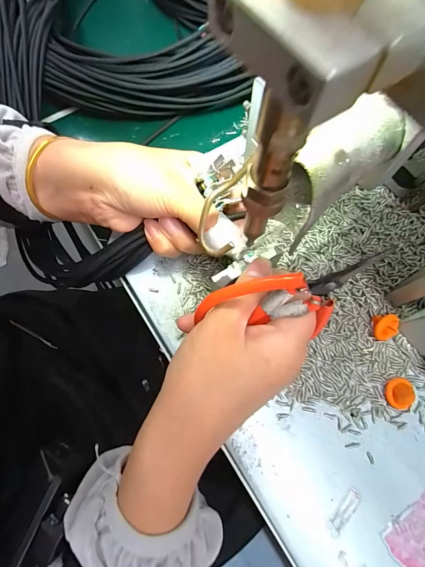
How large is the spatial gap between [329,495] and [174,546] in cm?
10.1

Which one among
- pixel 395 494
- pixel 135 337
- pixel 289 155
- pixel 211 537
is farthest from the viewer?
pixel 135 337

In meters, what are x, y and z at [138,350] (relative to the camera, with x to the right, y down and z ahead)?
(-0.095, 0.086, 0.382)

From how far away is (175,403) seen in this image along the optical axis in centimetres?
14.4

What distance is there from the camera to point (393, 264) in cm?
23.3

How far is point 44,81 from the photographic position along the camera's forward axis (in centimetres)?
27.2

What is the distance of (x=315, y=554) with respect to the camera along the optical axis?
0.585ft

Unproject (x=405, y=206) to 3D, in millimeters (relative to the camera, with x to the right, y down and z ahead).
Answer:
(163, -65, 251)

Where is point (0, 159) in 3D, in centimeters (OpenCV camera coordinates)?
(-13.2, -7.7, 18.6)

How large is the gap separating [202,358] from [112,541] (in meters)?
0.099

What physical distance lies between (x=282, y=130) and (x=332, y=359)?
0.173 m

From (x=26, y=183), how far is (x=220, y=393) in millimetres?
181

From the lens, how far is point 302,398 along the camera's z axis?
0.206 meters

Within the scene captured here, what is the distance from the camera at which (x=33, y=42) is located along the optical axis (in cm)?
26.8

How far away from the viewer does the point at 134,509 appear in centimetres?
14.8

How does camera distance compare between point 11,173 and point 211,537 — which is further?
point 11,173

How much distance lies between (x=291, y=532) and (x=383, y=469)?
0.232ft

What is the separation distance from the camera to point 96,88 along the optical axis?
26.8 centimetres

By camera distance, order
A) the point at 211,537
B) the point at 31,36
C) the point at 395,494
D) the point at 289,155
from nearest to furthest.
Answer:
1. the point at 289,155
2. the point at 211,537
3. the point at 395,494
4. the point at 31,36

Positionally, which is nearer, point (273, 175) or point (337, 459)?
point (273, 175)

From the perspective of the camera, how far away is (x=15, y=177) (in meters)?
0.195

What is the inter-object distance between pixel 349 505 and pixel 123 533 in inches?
5.33

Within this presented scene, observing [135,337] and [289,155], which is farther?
[135,337]
